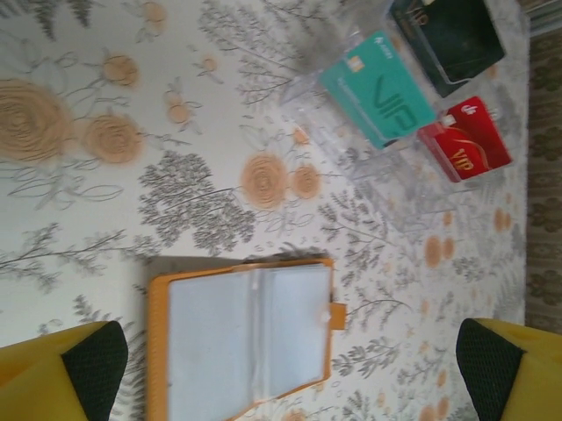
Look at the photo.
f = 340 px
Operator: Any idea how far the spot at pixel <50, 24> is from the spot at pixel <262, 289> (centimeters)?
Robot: 19.6 centimeters
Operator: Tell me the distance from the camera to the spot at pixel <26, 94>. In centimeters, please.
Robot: 16.6 centimeters
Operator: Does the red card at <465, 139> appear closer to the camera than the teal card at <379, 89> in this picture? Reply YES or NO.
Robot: NO
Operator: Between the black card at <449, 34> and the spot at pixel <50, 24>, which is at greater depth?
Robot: the black card at <449, 34>
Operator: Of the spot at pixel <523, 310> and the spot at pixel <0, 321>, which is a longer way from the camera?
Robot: the spot at pixel <523, 310>
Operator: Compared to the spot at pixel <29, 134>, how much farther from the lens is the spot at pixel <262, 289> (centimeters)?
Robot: 7.6 centimeters
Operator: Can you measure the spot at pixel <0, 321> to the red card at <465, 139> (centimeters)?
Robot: 34.7 centimeters
